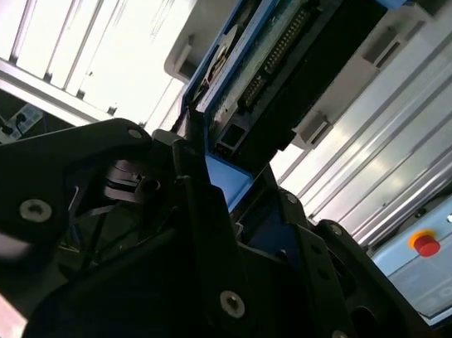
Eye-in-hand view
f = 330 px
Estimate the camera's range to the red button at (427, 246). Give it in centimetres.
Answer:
Looks like 43.7 centimetres.
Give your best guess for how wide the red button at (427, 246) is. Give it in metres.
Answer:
Close to 0.029 metres.
